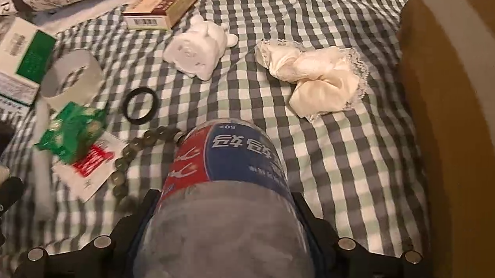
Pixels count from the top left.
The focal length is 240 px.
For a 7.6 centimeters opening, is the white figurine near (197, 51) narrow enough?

yep

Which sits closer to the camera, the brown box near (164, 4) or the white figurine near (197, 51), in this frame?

the white figurine

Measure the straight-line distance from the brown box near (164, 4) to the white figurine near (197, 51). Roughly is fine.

13 centimeters

